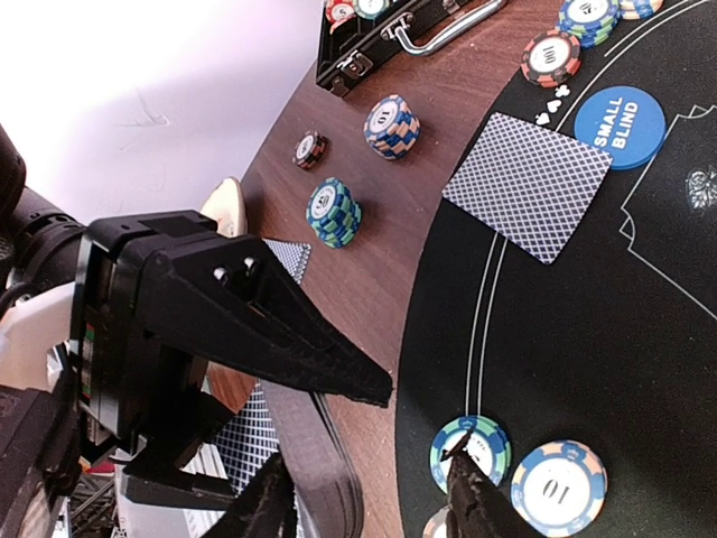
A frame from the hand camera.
| estimated depth of the surface at (99,482) | 259.9 centimetres |
| camera range to the surface at (48,416) | 6.1 centimetres |
| deeper of the surface at (490,332) and the surface at (160,27) | the surface at (160,27) |
